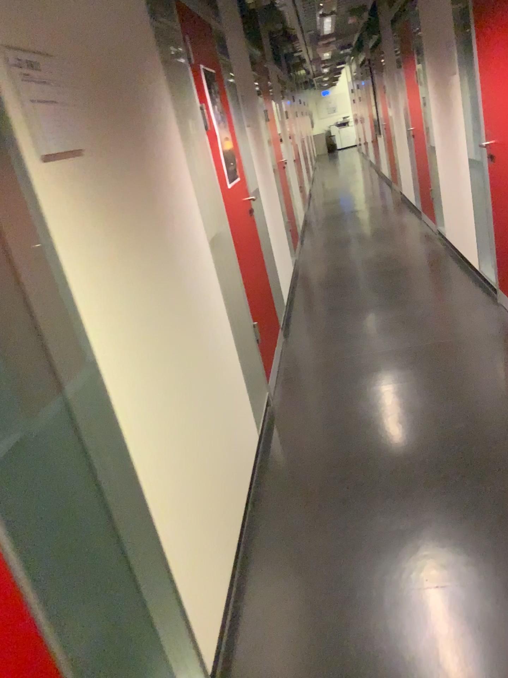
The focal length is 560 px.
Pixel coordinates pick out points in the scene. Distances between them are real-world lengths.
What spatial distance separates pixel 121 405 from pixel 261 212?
2.96 m

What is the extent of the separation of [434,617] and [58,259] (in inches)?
57.3

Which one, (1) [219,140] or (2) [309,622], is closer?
(2) [309,622]

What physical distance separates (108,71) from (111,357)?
33.1 inches

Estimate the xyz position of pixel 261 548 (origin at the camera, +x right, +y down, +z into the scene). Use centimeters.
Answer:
(3, 81, 211)

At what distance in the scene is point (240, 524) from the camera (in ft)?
7.31

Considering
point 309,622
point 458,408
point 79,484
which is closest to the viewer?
point 79,484

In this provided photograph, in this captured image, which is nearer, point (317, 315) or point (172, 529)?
point (172, 529)

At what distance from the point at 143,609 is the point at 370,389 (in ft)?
6.29

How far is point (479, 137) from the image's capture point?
3.70m

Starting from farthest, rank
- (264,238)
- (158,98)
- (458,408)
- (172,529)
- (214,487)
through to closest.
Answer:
(264,238) > (458,408) > (158,98) > (214,487) > (172,529)

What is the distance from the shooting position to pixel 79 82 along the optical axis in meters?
1.38

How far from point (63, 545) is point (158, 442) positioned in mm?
411

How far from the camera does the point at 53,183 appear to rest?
46.3 inches

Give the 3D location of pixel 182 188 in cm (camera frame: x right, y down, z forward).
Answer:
(-27, -55, 216)

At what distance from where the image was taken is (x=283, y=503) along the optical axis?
7.66ft

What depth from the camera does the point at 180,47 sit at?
238 centimetres

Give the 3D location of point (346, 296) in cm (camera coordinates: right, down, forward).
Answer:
(78, -29, 469)

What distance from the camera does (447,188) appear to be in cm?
470

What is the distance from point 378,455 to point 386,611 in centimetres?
85

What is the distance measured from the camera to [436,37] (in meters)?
4.35

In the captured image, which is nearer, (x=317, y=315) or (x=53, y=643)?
(x=53, y=643)

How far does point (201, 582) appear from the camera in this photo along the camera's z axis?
5.38 ft
